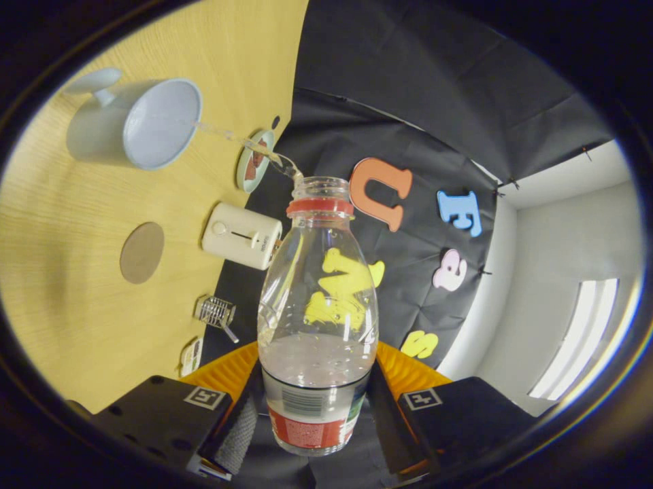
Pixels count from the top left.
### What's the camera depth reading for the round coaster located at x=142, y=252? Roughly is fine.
about 24 cm

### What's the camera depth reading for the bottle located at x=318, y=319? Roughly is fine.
about 9 cm

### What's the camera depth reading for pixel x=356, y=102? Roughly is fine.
about 87 cm

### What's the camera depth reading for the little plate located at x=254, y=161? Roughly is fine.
about 55 cm

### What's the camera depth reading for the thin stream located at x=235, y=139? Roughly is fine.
about 40 cm

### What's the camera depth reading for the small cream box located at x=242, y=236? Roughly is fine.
about 45 cm

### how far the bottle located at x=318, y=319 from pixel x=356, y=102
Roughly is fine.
about 116 cm

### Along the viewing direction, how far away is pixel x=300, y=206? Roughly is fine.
about 10 cm

